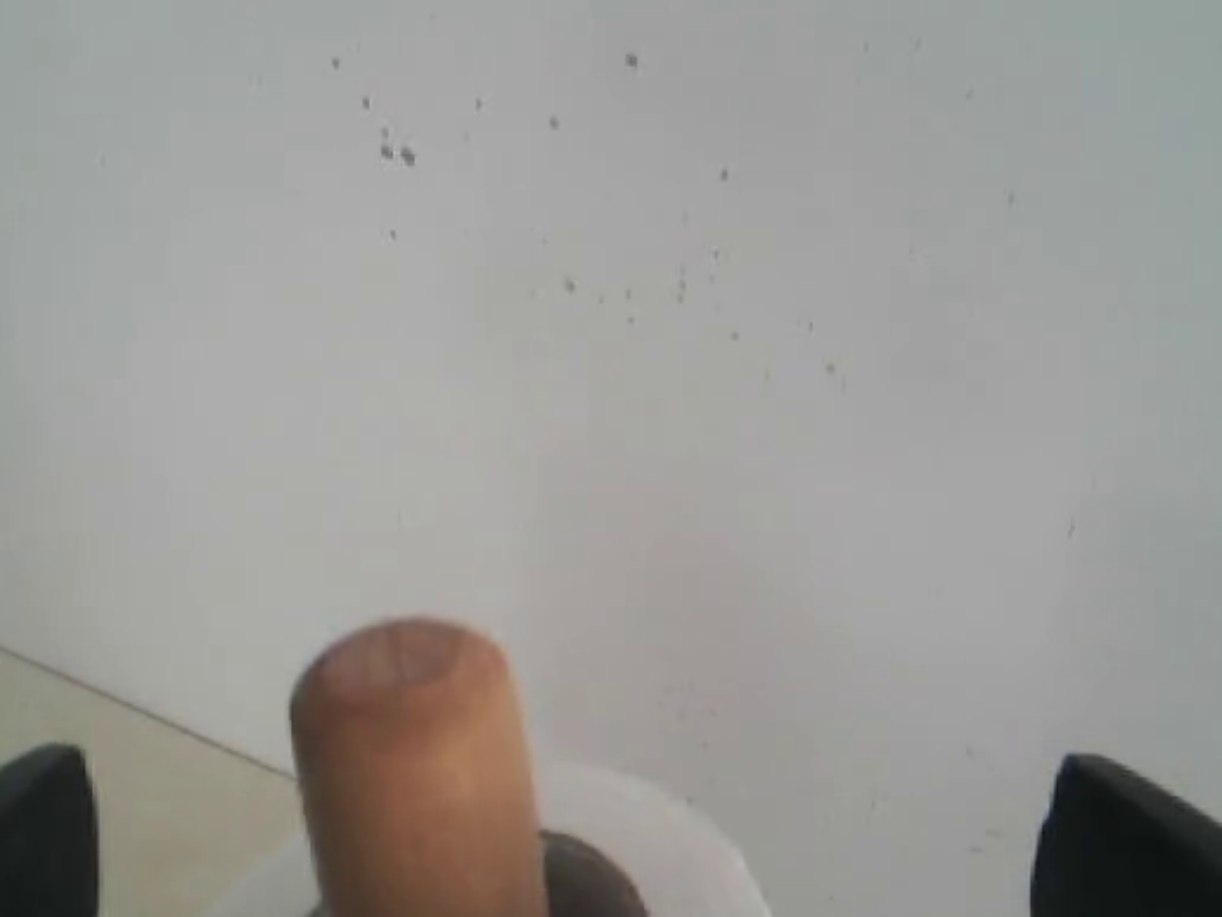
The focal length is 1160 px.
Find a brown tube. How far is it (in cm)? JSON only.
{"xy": [415, 787], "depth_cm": 11.6}
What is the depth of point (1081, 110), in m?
0.27
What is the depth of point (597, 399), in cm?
38.3
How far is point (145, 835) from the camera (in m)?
0.57
